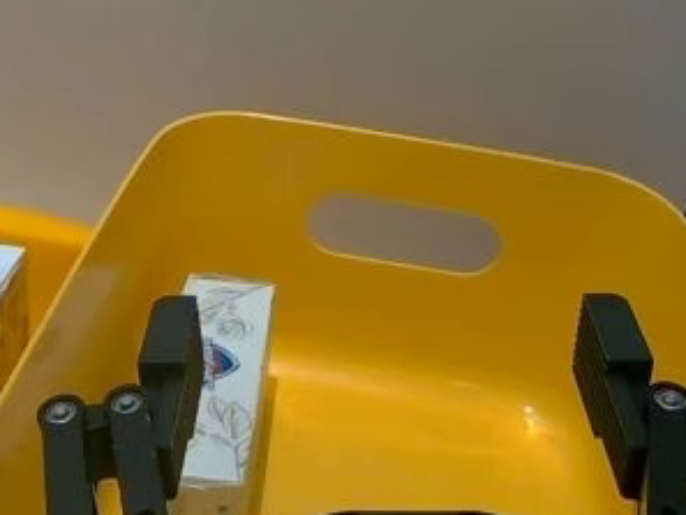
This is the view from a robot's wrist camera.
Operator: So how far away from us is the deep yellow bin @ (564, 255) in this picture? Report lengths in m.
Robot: 0.375
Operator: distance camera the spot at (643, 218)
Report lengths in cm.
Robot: 35.3
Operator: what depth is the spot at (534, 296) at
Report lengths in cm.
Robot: 38.7
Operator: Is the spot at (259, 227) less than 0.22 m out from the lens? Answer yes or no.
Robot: no
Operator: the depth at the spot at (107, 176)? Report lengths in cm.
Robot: 43.9
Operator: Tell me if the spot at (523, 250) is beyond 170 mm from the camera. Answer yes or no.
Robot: yes
